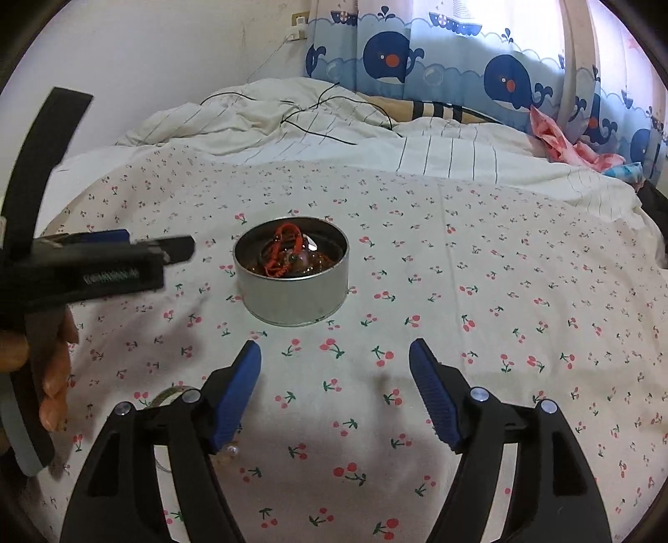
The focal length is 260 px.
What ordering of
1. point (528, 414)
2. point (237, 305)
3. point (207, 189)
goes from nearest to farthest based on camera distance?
point (528, 414), point (237, 305), point (207, 189)

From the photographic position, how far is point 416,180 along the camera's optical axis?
0.410 metres

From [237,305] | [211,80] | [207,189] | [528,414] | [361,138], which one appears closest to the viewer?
[528,414]

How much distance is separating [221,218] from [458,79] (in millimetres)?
964

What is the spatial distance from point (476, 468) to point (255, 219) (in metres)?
0.318

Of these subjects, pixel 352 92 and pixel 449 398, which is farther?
pixel 352 92

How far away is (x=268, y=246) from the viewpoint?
0.750 feet

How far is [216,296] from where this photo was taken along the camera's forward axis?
0.218 meters

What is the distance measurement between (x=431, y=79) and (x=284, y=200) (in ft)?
2.796

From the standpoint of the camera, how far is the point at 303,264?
8.11 inches

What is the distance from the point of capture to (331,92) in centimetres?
76.8

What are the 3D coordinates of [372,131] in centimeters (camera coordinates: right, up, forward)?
(10.5, 42.9, 64.8)

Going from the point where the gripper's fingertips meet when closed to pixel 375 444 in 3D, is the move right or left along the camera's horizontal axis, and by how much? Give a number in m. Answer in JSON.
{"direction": "right", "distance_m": 0.022}

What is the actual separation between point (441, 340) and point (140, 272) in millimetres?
192

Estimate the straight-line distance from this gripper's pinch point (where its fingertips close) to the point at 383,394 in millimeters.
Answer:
50

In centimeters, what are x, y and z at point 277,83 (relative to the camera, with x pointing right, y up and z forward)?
(-21.0, 70.2, 70.4)

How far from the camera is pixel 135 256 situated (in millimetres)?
91

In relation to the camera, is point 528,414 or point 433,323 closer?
point 528,414

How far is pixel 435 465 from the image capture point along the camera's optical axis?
111mm

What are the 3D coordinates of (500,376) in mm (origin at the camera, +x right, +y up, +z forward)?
(115, -67, 143)

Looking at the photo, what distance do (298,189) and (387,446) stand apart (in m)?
0.338

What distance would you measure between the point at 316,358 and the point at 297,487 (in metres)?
0.089

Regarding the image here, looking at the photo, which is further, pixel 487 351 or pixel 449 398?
pixel 487 351

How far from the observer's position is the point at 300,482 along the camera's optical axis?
4.35 inches

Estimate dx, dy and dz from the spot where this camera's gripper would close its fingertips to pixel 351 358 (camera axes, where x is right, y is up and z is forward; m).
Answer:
(0.010, -0.017, 0.040)

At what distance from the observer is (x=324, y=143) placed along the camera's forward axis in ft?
1.888

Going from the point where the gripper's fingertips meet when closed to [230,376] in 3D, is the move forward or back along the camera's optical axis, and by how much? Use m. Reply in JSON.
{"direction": "back", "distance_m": 0.041}
